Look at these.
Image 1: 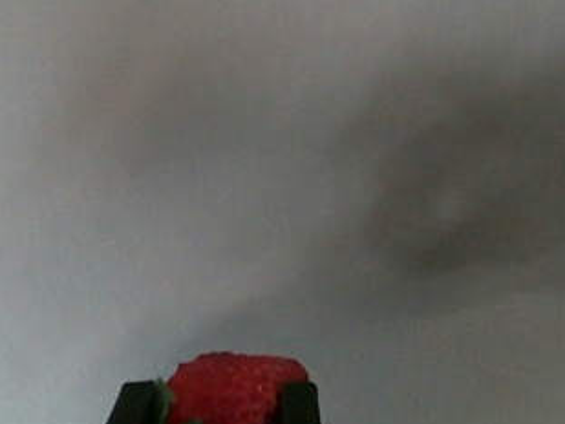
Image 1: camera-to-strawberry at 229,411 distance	14.7 centimetres
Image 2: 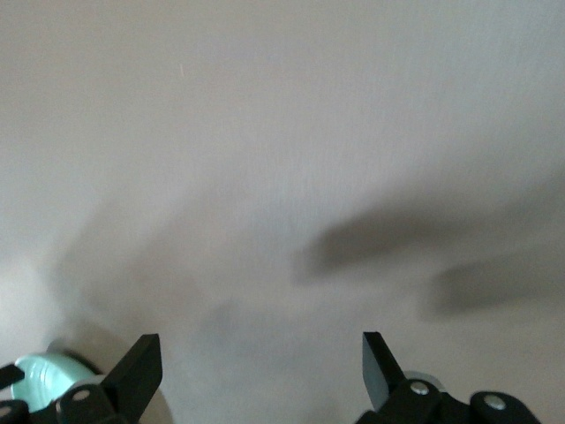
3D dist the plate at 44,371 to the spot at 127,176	25.2 centimetres
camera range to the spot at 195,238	22.4 centimetres
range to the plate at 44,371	34.3 centimetres
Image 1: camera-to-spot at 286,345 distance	21.6 centimetres
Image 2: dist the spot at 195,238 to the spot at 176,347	9.8 centimetres
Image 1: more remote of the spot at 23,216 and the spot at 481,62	the spot at 23,216
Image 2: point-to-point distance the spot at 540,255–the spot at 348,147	9.3 centimetres
